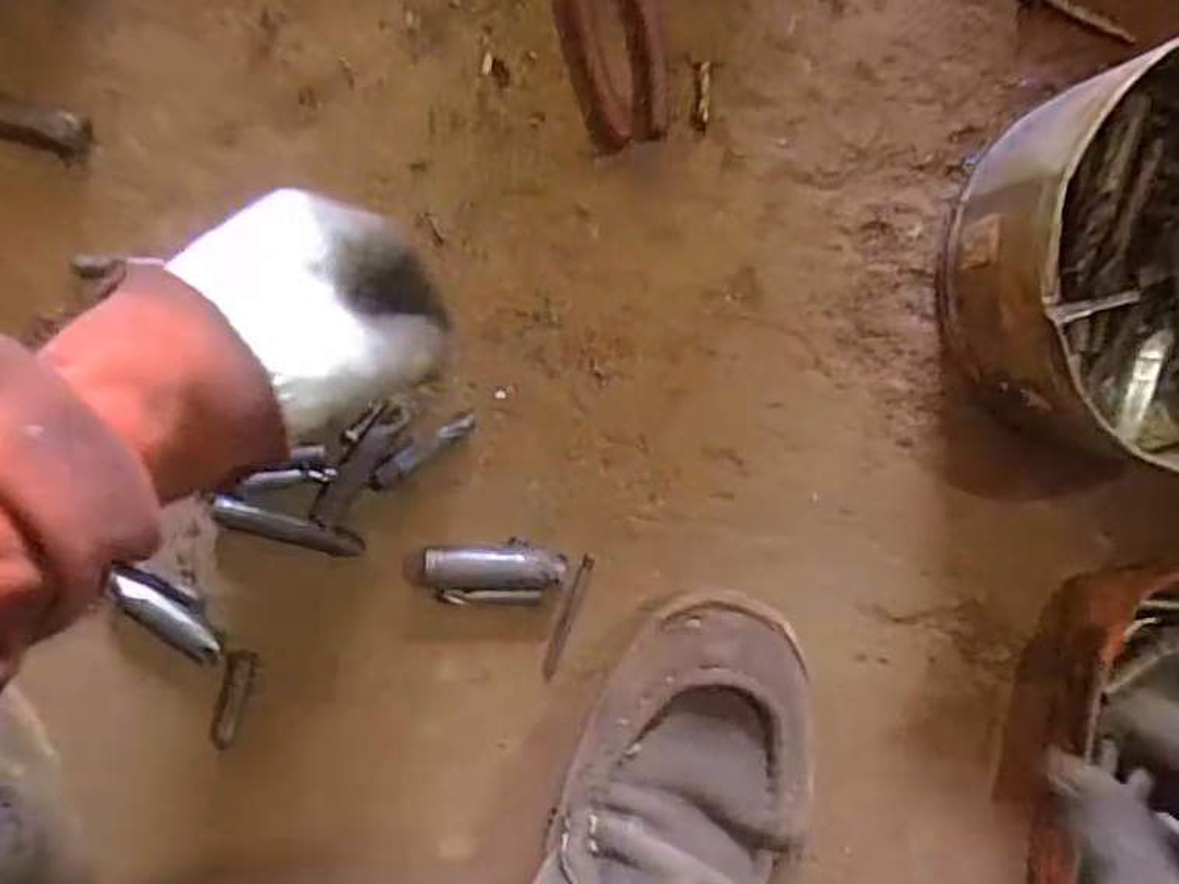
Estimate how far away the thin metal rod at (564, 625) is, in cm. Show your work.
Endpoints: (588, 554), (544, 679)
Actual span ≈ 6.8 cm
Apparent span = sqrt((588 - 544)^2 + (679 - 554)^2) = 133 px
Focal length ≈ 880 px
Distance = focal length * actual span / apparent span = 880 * 6.8 / 133 = 45.0 cm
